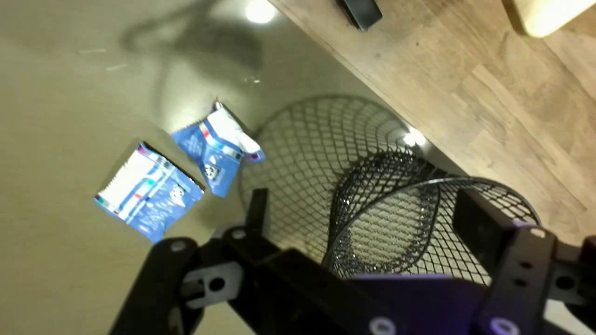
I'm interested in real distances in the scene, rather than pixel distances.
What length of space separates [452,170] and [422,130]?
1.089 meters

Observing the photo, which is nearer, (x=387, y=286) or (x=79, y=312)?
(x=387, y=286)

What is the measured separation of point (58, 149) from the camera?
0.295 m

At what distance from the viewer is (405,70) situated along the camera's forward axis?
49.91 inches

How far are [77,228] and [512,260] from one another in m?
0.355

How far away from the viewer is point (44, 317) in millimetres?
356

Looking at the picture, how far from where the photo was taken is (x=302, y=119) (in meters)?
0.309

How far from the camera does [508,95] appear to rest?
1.337 metres

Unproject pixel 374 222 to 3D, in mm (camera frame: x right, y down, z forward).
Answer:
(77, 56, 354)

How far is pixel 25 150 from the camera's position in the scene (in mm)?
293

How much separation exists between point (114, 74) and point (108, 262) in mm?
185

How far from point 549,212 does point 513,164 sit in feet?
1.133

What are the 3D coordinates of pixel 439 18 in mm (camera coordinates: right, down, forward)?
(496, -534, 1213)

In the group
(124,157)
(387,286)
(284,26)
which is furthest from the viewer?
(124,157)

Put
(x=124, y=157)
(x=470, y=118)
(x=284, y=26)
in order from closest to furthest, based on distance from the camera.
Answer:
(x=284, y=26), (x=124, y=157), (x=470, y=118)

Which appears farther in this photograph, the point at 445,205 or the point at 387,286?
the point at 445,205

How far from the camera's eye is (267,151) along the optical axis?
12.42 inches

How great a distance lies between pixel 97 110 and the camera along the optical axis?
287mm

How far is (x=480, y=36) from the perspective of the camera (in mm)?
1250

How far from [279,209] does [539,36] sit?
1.047 feet

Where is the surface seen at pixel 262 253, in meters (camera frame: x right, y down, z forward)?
(-0.011, 0.026, 0.104)

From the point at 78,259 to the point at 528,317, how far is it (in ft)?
1.240
